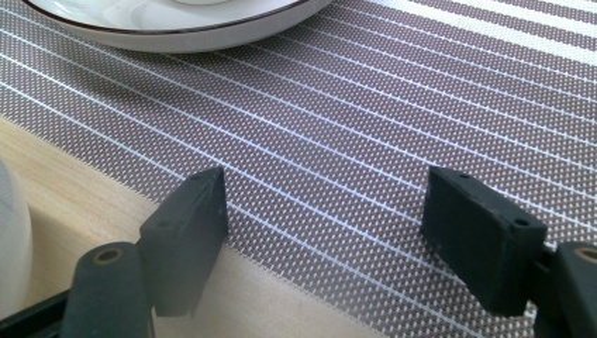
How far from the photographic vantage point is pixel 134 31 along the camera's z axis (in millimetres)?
111

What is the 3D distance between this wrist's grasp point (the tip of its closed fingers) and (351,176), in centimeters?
1.3

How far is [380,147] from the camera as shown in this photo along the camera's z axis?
4.85 inches

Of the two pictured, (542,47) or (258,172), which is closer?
(258,172)

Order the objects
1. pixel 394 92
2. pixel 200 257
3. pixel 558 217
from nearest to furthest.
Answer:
pixel 200 257, pixel 558 217, pixel 394 92

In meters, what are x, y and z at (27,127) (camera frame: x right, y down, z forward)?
(-0.116, -0.017, 0.131)

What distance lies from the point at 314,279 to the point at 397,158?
0.186 feet

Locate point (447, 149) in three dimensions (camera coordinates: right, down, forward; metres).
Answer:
(0.060, -0.007, 0.122)

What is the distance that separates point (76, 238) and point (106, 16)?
11.3 cm

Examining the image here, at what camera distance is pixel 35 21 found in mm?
167

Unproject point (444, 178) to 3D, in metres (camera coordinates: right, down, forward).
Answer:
(0.040, 0.003, 0.083)

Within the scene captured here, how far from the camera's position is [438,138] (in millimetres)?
125

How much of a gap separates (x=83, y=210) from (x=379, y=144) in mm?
115

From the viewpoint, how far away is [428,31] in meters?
0.159

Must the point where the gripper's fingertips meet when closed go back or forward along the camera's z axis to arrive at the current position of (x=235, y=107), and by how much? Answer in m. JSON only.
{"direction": "forward", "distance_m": 0.022}

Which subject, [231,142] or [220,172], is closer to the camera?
[220,172]

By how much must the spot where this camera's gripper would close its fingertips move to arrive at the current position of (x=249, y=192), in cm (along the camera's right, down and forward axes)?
(-2.7, 0.3, 0.2)

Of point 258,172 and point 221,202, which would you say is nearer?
point 221,202

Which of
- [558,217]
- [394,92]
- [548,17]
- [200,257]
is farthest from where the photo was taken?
[548,17]

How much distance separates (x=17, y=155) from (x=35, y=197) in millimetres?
25

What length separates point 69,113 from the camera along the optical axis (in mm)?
134

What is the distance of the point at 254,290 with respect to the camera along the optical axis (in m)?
0.097

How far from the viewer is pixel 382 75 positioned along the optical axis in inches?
5.64

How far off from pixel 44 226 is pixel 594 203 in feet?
0.649

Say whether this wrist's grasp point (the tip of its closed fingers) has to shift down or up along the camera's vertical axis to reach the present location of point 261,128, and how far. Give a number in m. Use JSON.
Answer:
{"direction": "up", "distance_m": 0.023}

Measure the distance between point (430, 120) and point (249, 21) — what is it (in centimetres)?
8.3

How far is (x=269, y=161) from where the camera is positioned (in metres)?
0.121
